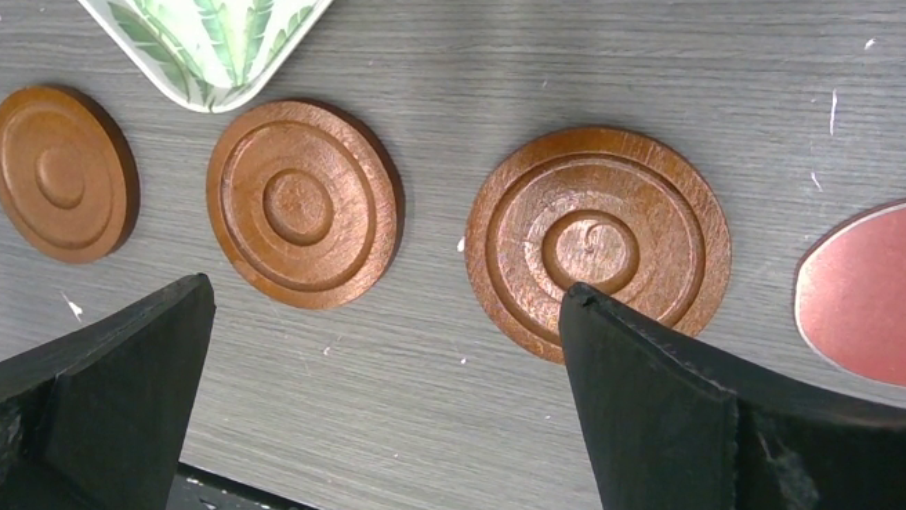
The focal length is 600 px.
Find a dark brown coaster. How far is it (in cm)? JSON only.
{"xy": [594, 212], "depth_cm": 25.4}
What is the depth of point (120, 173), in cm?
33.9
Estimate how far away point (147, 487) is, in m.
0.111
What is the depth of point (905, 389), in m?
0.236
